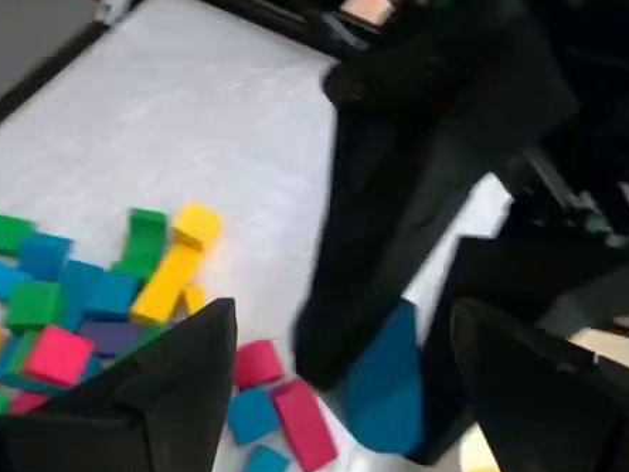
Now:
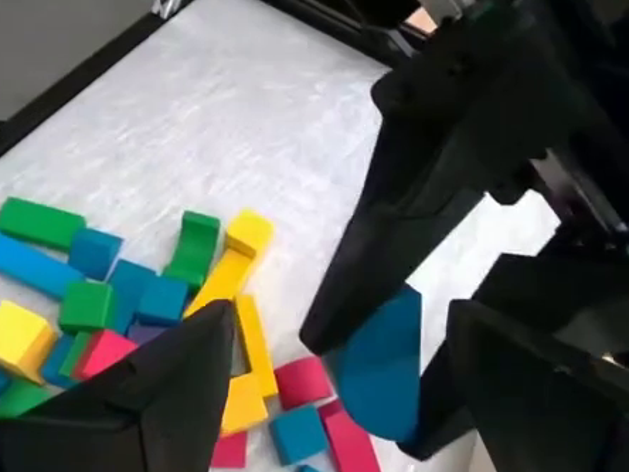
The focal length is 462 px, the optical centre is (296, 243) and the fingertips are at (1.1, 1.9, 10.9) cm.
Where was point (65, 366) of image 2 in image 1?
[12, 365]
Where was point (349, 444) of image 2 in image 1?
[301, 421]
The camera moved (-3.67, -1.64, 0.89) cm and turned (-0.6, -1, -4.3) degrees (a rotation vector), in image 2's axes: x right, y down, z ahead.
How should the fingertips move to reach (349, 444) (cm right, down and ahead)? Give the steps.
Same point in image 1: (301, 421)
Lens distortion: small
With the camera's turn undone = (301, 421) rotated by (0.6, 1, 4.3) degrees = (296, 416)
Shift in x = 296 - 349 = -53 px
Pixels from centre = 296 - 296 = 0 px
Depth = (focal length * move right - pixels from centre * move ahead) / shift = (462 * (-3.67) - 0 * 0.89) / (-53) = (-1695.54 - 0) / (-53) = -1695.54 / (-53) = 32.0 cm
Right of the camera = (x - centre x) * depth / focal length = (349 - 296) * 32.0 / 462 = 3.7 cm
Down from the camera = (y - centre y) * depth / focal length = (444 - 243) * 32.0 / 462 = 13.9 cm
From the fingertips = (right, down, depth) - fingertips = (3.7, 13.9, 32.0) - (1.1, 1.9, 10.9) = (2.6, 12.0, 21.1) cm
Would closing now pinch that exact spot? no
